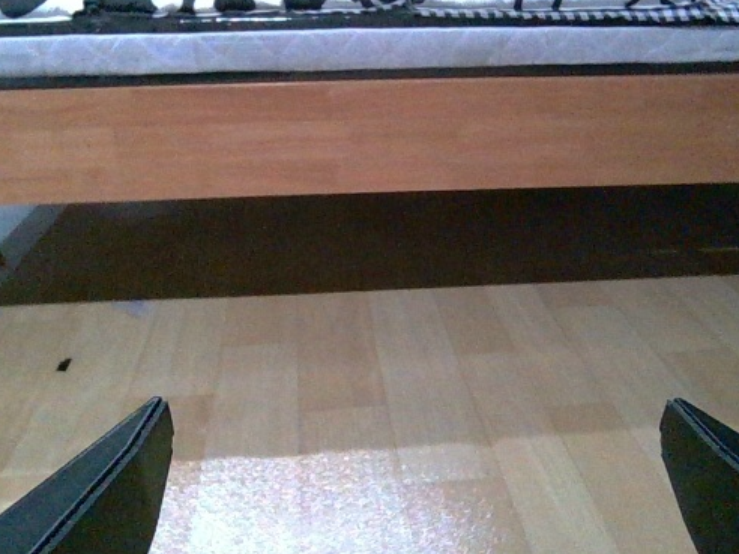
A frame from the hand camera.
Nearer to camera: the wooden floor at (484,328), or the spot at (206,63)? spot at (206,63)
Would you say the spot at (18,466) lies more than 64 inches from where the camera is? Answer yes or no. no
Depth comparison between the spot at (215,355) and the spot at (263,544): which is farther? spot at (215,355)
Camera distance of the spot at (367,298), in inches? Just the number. 45.5
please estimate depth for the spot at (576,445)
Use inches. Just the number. 33.2
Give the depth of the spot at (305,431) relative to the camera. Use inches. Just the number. 34.1
